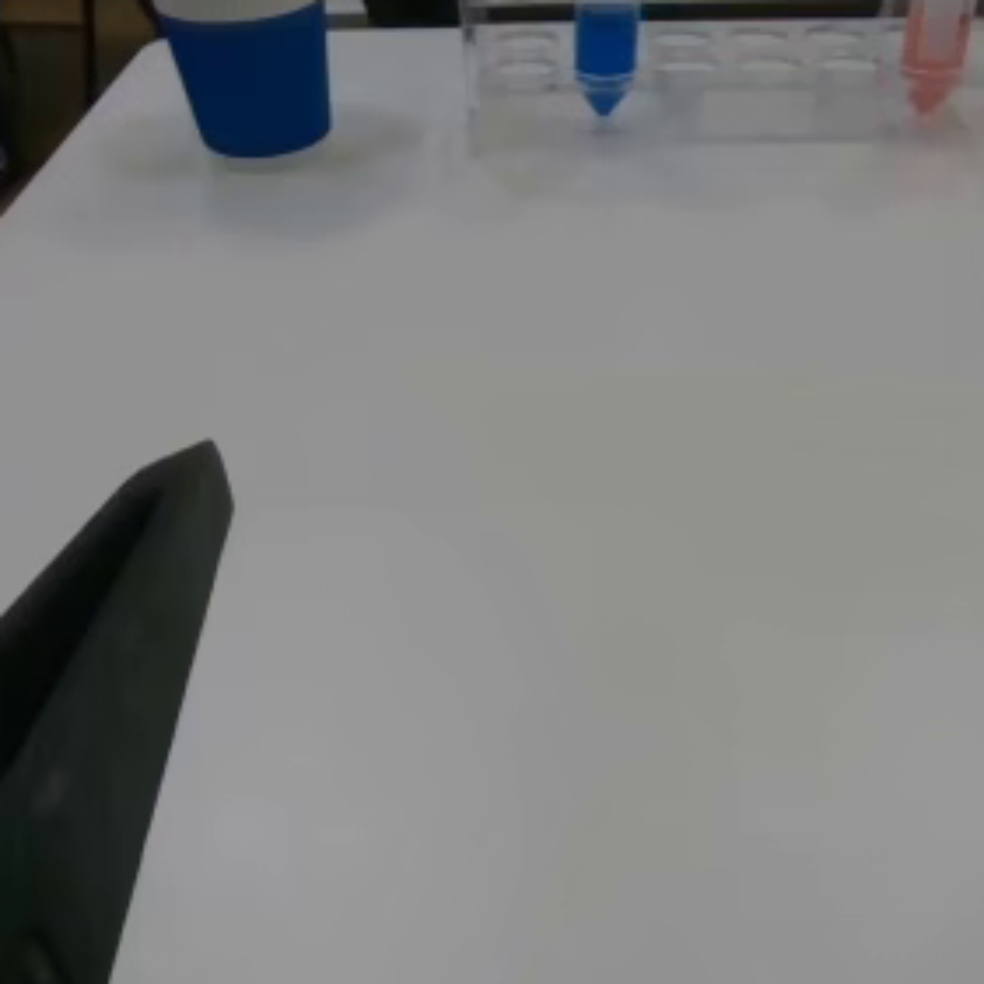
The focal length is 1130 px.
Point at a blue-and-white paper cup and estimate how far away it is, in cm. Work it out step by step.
Location: (260, 78)
Edge pixels: (166, 38), (323, 31)
Size in the image = √((323 − 166)² + (38 − 31)²) = 157 px
Real size ≈ 6.4 cm
Distance from the camera = focal length × real size ÷ size in the image = 1130 × 6.4 ÷ 157 = 46.1 cm
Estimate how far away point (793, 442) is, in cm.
35.7
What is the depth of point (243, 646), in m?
0.30
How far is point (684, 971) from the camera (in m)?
0.23
